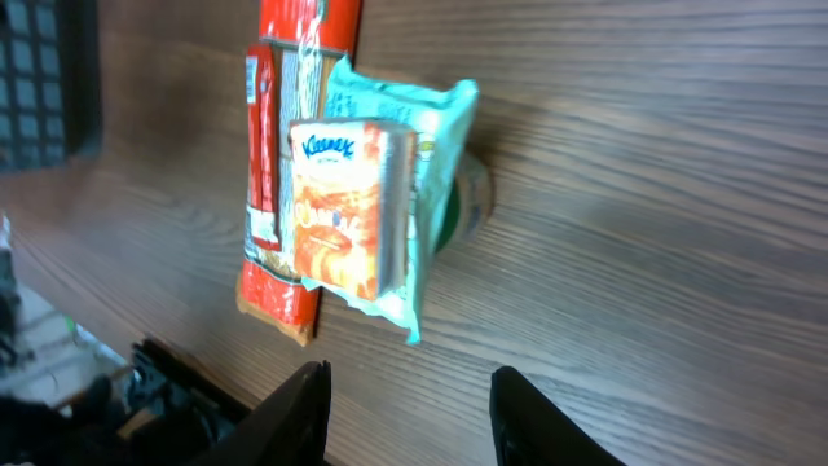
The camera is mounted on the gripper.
[request] If the camera panned right, would the pasta packet at [278, 168]'s distance from the centre of the view grow?
[reply] Yes.
[request] Should a stitched panorama frame go on the left or right edge to reveal more space on the side of the gripper opposite the pasta packet at [278, 168]?
[reply] Right.
